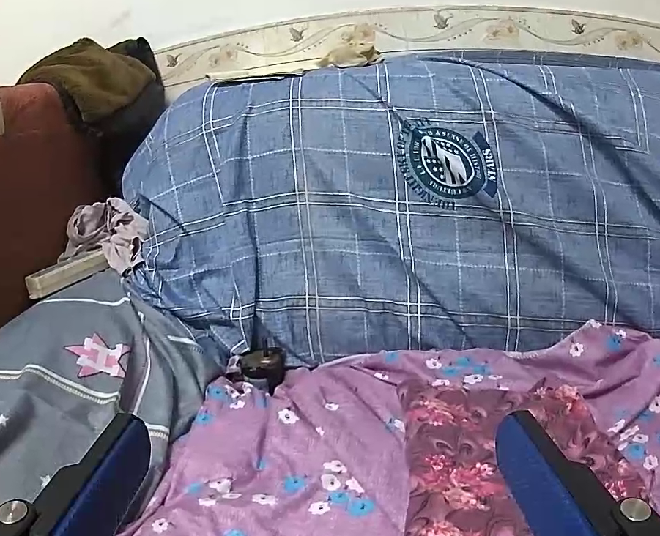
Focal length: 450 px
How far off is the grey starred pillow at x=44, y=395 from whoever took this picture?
about 0.397m
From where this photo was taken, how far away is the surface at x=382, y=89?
about 0.646m
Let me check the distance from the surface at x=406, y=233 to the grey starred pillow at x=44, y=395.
about 0.500m
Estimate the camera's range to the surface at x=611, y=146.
about 0.556m
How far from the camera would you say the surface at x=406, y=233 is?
about 0.623m
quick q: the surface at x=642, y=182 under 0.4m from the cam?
no
